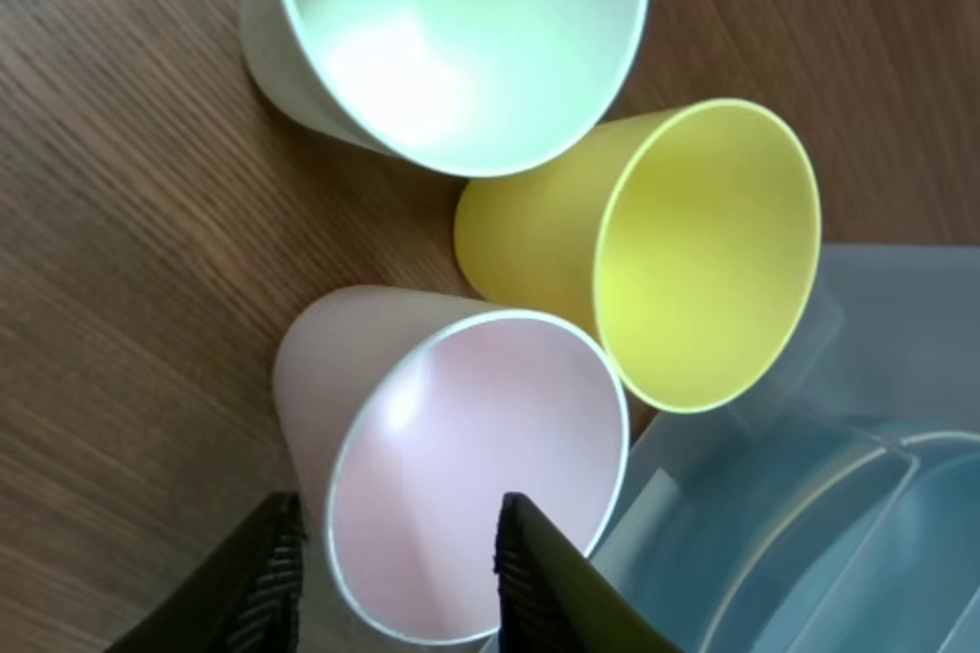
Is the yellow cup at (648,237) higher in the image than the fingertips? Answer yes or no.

yes

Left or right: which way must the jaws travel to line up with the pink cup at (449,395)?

right

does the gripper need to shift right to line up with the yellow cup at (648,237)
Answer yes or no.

yes

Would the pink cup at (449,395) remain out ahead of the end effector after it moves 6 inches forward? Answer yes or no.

no

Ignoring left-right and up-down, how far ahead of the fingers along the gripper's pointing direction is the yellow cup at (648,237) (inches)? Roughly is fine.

~5 inches

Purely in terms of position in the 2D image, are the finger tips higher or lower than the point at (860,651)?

higher

